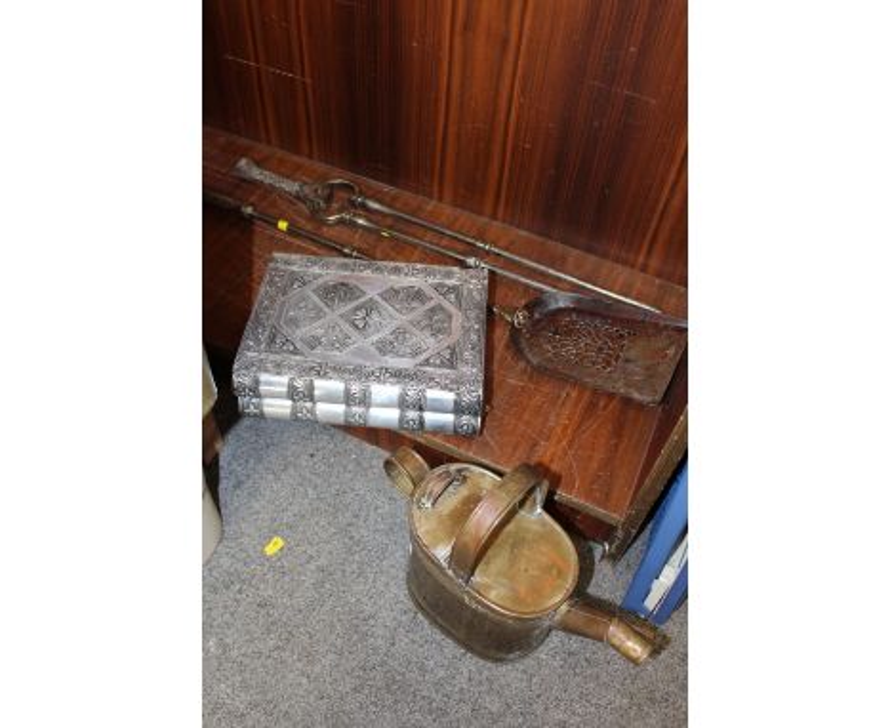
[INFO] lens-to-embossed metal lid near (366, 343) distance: 5 feet.
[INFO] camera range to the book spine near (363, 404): 5 feet.
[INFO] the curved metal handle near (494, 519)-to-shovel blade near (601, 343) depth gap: 1 foot.
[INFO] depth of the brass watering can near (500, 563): 4 feet.
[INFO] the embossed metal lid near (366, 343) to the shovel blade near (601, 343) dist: 1 foot.
